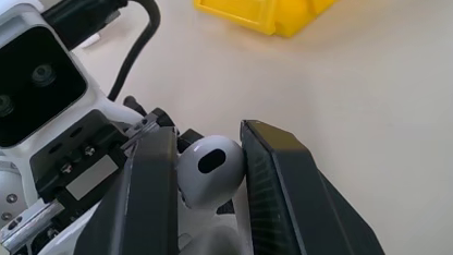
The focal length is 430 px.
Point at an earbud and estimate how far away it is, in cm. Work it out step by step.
Position in the image: (211, 165)
Edge pixels: (210, 136), (210, 209)
Size in the image = 209 - 136 = 73 px
True size ~ 1.6 cm
Depth = focal length * true size / size in the image = 430 * 1.6 / 73 = 9.4 cm
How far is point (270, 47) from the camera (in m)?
0.38
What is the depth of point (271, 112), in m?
0.32
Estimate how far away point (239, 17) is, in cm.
39.2
